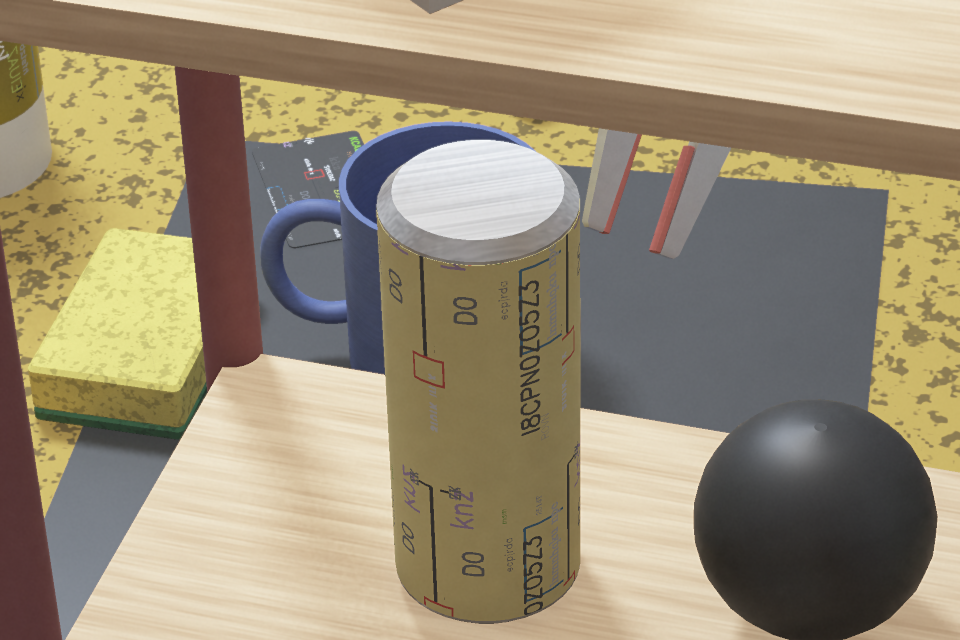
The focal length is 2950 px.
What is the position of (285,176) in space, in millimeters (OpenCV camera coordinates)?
(-94, -69, 1425)

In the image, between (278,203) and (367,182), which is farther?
(278,203)

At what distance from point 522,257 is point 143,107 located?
755 mm

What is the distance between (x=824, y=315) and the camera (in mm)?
1331

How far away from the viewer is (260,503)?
2.867ft

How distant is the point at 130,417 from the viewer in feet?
4.165

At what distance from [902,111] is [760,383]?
2.214ft

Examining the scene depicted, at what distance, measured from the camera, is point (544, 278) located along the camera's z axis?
0.759m

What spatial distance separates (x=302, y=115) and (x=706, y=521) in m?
0.703

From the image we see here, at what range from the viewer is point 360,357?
128.8 cm

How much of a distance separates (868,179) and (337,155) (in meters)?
0.257

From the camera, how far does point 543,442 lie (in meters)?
0.792

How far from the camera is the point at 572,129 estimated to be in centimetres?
145.4

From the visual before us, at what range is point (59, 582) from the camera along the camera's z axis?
1.202 m

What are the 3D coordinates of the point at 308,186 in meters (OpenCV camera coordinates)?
(-0.082, -0.064, 1.418)

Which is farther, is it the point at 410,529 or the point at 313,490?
the point at 313,490

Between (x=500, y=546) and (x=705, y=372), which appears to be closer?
(x=500, y=546)
